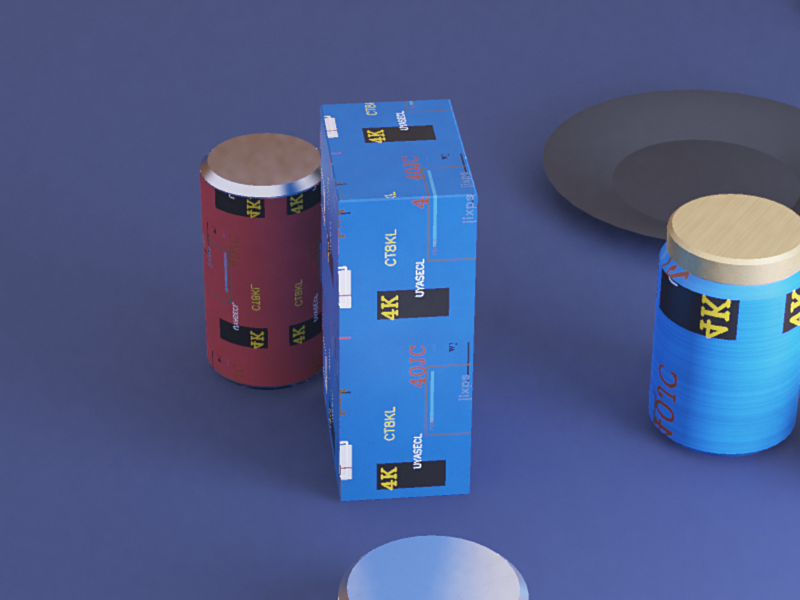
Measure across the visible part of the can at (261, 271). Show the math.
Physical span ≈ 13.4 cm
Edge pixels: (259, 133), (263, 389)
Apparent span = √((263 − 259)² + (389 − 133)²) = 256 px
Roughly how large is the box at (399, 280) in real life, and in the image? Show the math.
Physical span ≈ 19.4 cm
Edge pixels: (397, 102), (402, 497)
Apparent span = √((402 − 397)² + (497 − 102)²) = 395 px
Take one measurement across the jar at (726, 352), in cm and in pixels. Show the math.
Physical span ≈ 13.2 cm
Edge pixels: (719, 455), (738, 194)
Apparent span = √((738 − 719)² + (455 − 194)²) = 262 px
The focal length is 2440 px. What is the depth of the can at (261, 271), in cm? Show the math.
Distance from the camera = focal length × physical span / apparent span = 2440 × 13.4 / 256 = 127.7 cm
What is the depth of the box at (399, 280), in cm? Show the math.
Distance from the camera = focal length × physical span / apparent span = 2440 × 19.4 / 395 = 119.8 cm
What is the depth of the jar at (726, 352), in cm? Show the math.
Distance from the camera = focal length × physical span / apparent span = 2440 × 13.2 / 262 = 122.9 cm
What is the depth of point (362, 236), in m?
1.125
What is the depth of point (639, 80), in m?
1.608
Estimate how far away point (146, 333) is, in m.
1.335
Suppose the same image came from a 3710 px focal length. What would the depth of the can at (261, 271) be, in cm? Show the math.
Distance from the camera = focal length × physical span / apparent span = 3710 × 13.4 / 256 = 194.2 cm
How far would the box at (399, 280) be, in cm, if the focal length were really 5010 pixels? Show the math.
Distance from the camera = focal length × physical span / apparent span = 5010 × 19.4 / 395 = 246.1 cm
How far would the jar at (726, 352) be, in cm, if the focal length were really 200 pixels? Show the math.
Distance from the camera = focal length × physical span / apparent span = 200 × 13.2 / 262 = 10.1 cm
